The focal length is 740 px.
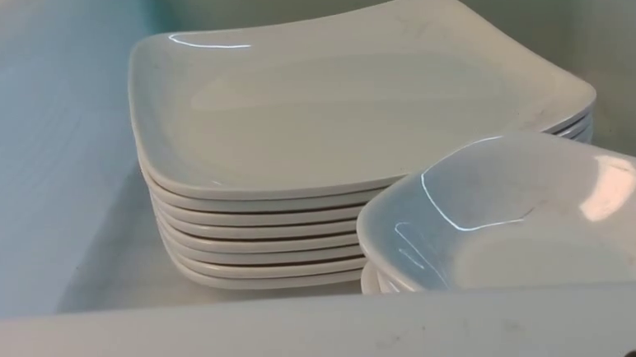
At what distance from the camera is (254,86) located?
1.535 feet

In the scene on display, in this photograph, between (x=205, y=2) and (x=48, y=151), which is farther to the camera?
(x=205, y=2)

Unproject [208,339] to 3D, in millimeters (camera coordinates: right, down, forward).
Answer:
(-20, 30, 143)

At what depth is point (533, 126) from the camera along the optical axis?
369mm

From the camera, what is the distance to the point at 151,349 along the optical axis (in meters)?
0.14

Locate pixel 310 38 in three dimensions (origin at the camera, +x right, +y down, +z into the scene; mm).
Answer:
(-5, -95, 511)

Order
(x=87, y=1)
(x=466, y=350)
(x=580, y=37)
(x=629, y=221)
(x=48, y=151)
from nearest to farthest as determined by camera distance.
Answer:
(x=466, y=350), (x=629, y=221), (x=48, y=151), (x=87, y=1), (x=580, y=37)

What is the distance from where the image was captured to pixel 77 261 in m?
0.41

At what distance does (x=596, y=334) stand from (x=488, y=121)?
0.28m

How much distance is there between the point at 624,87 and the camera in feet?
1.52

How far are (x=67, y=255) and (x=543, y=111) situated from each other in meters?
0.26

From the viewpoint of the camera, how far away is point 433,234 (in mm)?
277

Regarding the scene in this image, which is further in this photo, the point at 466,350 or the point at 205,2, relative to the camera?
the point at 205,2

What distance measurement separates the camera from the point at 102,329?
0.15 metres

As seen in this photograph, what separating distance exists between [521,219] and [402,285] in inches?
3.06

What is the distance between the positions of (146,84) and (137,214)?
0.261ft

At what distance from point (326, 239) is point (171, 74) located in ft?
0.61

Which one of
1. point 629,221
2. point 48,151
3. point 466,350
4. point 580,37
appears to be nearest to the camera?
point 466,350

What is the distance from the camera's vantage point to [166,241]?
35.9 cm

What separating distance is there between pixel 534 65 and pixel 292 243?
0.19m

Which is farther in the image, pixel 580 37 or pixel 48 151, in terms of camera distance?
pixel 580 37

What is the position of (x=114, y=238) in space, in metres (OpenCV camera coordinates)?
(-0.115, 0.035, 0.440)

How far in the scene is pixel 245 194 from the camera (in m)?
0.32
